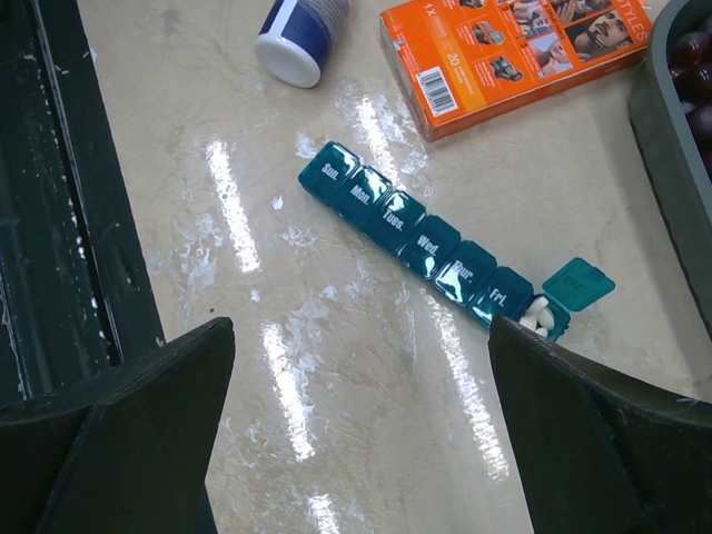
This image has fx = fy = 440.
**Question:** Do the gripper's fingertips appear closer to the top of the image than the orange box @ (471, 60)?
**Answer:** no

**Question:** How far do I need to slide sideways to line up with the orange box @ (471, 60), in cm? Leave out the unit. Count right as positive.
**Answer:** +7.6

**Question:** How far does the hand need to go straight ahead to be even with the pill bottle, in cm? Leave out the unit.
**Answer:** 22.9

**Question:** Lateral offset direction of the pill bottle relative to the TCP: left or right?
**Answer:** left

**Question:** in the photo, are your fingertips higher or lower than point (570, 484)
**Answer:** higher

